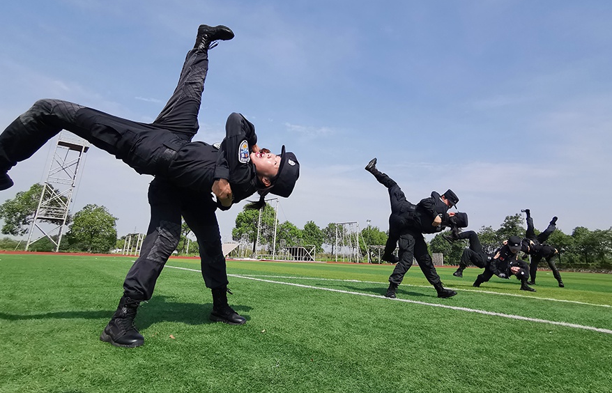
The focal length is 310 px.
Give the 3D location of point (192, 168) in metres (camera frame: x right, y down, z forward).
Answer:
(-0.83, -0.20, 2.26)

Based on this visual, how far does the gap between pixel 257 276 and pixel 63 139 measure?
123ft

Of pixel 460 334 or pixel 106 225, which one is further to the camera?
pixel 106 225

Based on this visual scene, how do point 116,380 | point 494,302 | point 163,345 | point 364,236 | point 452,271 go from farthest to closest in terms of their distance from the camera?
point 364,236 → point 452,271 → point 494,302 → point 163,345 → point 116,380

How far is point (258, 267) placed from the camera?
14.8 meters

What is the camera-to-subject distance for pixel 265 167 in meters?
2.48

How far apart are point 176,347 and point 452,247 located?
7606 cm

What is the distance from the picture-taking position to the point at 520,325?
332 cm

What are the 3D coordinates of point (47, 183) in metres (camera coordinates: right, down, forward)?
(-27.96, -1.37, 33.37)

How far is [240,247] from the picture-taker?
5515 cm

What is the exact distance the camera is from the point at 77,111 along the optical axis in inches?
86.5

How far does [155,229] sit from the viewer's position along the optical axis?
2.51 metres

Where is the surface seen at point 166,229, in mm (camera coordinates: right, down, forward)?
(-1135, 272, 2520)

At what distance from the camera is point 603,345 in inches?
105

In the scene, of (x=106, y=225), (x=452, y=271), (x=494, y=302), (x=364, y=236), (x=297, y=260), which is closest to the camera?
(x=494, y=302)

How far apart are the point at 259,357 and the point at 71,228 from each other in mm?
49852

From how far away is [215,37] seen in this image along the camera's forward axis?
2.87 meters

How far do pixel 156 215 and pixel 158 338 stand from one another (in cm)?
94

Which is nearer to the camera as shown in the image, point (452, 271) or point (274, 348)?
point (274, 348)

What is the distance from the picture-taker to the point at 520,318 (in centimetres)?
366

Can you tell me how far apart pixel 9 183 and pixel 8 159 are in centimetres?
28

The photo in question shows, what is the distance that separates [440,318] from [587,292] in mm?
8680

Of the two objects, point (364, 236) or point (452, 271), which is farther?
point (364, 236)
